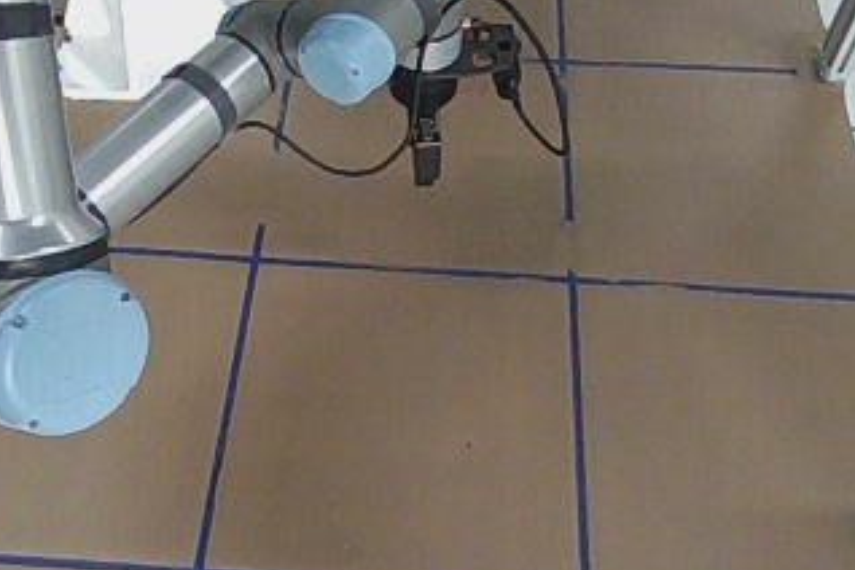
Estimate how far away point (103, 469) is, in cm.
108.8
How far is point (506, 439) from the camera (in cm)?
111.2
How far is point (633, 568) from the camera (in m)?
1.029
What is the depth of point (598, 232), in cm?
127.9
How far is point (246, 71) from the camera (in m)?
0.914
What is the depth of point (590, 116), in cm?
140.2
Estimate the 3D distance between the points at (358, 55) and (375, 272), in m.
0.436
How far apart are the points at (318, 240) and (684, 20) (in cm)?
69.2
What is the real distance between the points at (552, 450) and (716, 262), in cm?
35.3
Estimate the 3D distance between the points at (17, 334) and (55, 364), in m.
0.035
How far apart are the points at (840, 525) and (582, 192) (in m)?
0.514
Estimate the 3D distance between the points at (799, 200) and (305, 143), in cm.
66.1
